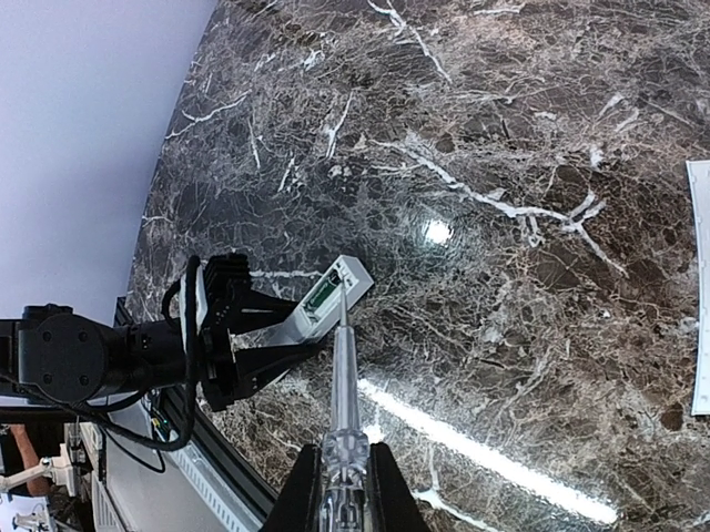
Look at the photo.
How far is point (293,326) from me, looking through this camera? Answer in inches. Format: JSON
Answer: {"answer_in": 12.7}
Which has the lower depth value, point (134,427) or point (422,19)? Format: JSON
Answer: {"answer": "point (422,19)"}
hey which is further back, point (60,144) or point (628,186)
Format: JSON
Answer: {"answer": "point (60,144)"}
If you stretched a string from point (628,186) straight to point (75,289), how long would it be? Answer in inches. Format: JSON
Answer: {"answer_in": 33.3}
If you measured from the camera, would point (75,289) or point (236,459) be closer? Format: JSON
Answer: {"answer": "point (236,459)"}
